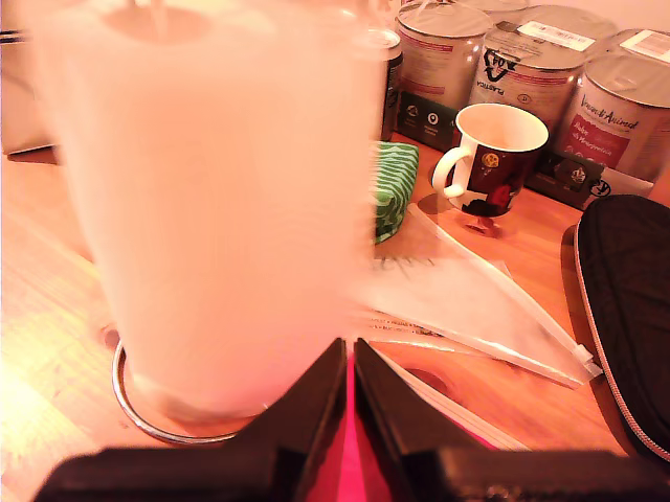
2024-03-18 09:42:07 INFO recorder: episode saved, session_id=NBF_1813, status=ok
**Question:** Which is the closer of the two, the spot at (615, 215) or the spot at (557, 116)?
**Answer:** The spot at (615, 215)

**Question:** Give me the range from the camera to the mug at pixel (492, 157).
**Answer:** 408 millimeters

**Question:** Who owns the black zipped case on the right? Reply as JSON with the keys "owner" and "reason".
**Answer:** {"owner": null, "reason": "The photo can't show who owns the case."}

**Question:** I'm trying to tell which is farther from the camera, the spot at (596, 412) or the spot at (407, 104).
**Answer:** The spot at (407, 104)

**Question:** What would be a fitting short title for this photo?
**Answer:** Gripper Over a Cluttered Wooden Table

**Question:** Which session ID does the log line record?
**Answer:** NBF_1813

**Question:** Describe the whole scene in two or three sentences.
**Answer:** A cluttered wooden table is seen from close above, with a large, blurry whitish object filling much of the left side. Behind and to the right are a dark mug with a pale inside, several cans, a green striped pack, a clear zip bag and a black zipped case. Dark gripper fingers reach in from the bottom edge, and the light has a warm, reddish tint.

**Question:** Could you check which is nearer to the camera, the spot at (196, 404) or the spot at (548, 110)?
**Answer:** The spot at (196, 404)

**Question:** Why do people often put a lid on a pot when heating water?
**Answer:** A lid keeps heat in, so the water boils sooner.

